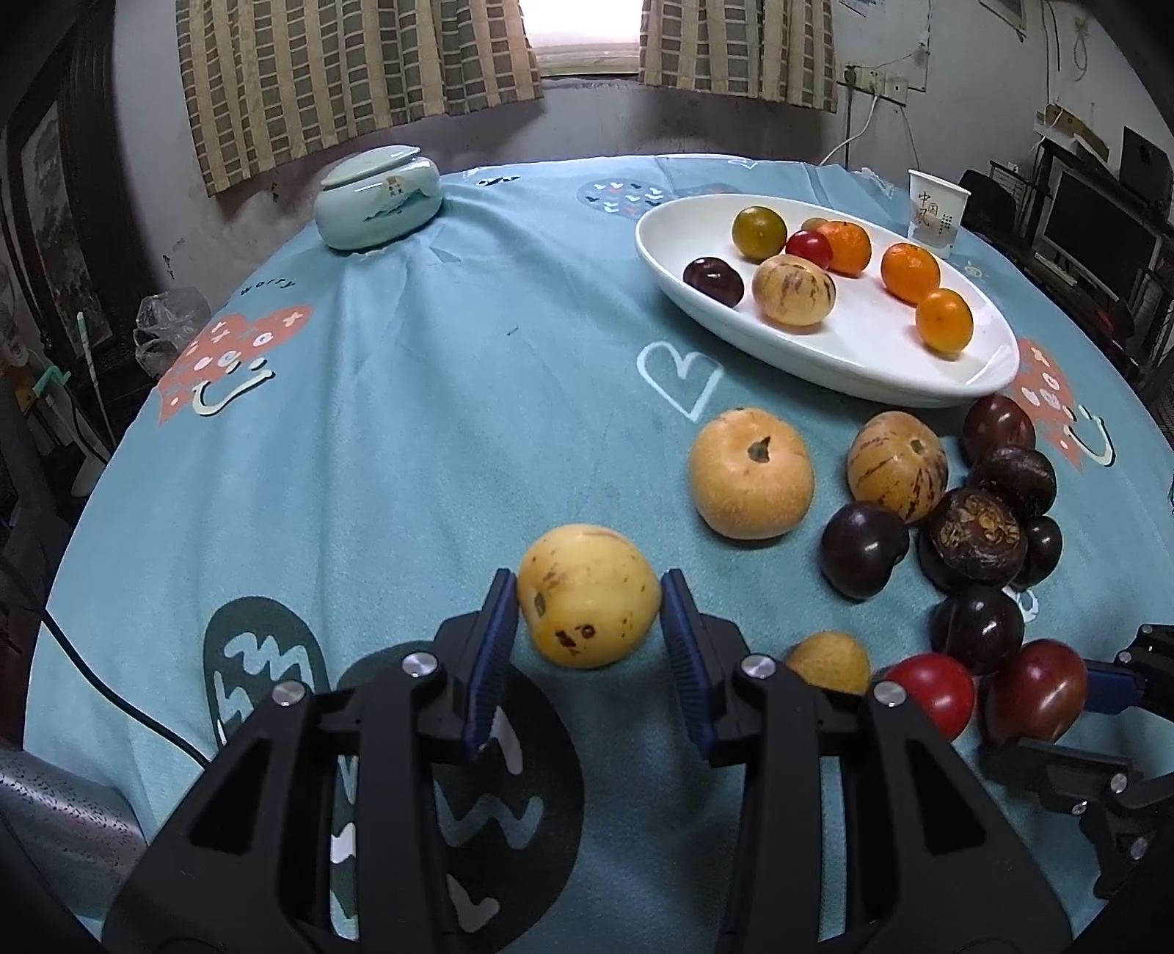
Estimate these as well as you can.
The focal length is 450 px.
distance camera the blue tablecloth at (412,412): 19.4 cm
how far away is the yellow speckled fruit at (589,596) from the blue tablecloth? 13.3 cm
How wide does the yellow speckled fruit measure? 3.5 cm
